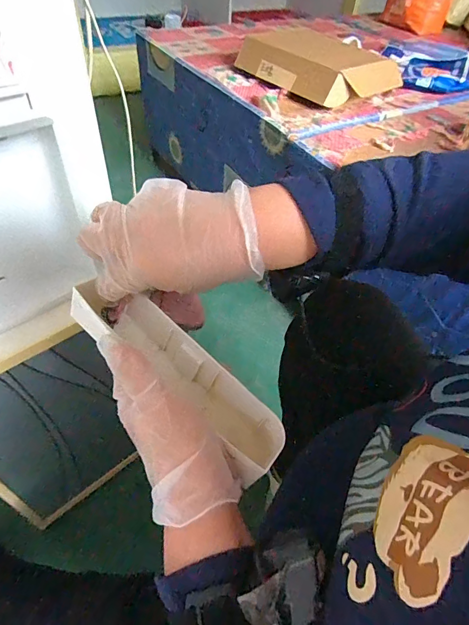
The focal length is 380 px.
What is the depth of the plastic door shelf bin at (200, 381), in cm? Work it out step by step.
Edge pixels: (83, 283), (271, 467)
Actual size ≈ 22.4 cm
Size in pixels = √((271 - 83)² + (467 - 283)²) = 263 px
Distance from the camera = focal length · actual size / size in pixels = 380 · 22.4 / 263 = 32.4 cm
